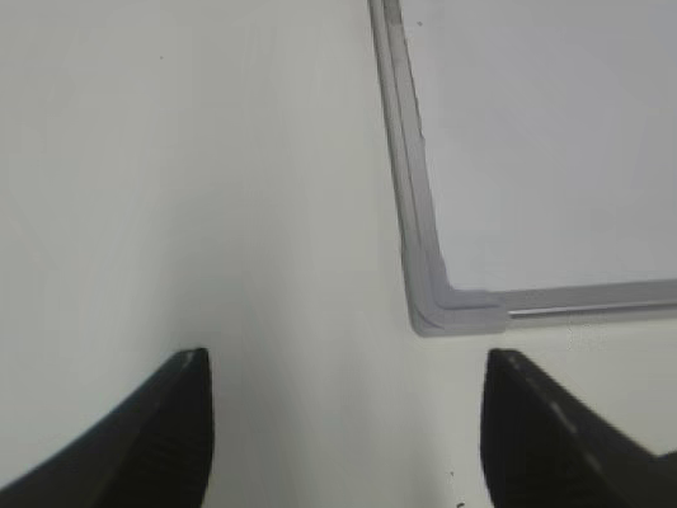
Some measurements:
The camera's distance to the spot at <315, 164> comes out to 38.3 cm.
Of the pair the spot at <620, 445> and the spot at <103, 352>, the one farther out is the spot at <103, 352>.
From the lens, the spot at <657, 258> is about 34.7 cm away.
Between the spot at <14, 116> and the spot at <319, 465>, the one lying at greater depth is the spot at <14, 116>.
Seen from the camera, the spot at <454, 292> lies at a depth of 34.1 cm.
Measured point to point, the spot at <319, 465> and the spot at <620, 445> are 24.6 cm apart.
